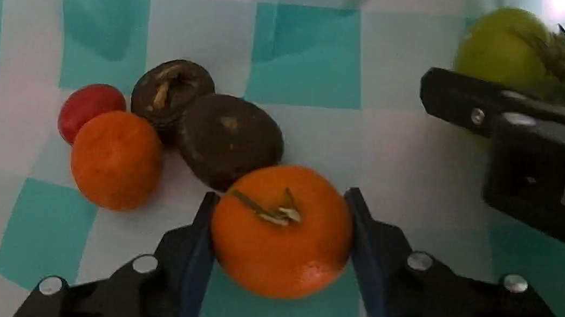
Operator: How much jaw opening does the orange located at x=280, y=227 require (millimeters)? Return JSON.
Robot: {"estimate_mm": 43}
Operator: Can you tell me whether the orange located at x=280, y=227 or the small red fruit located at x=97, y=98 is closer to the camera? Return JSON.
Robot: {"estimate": "orange"}
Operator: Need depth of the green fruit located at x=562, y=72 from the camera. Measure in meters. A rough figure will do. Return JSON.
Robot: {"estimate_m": 0.09}
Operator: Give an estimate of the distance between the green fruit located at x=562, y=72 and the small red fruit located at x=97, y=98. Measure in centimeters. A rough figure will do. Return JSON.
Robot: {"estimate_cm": 19}
